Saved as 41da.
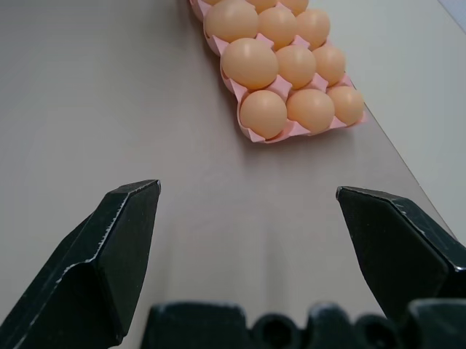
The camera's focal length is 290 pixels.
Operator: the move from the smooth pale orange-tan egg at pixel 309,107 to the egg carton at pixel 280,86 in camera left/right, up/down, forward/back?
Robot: left 2.4 cm / up 1.8 cm / forward 0.4 cm
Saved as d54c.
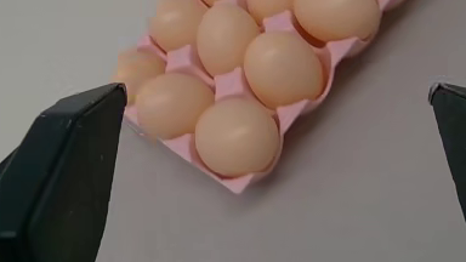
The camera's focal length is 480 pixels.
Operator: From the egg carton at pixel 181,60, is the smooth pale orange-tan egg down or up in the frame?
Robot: down
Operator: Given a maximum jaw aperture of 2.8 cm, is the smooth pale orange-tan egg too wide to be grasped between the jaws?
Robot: yep
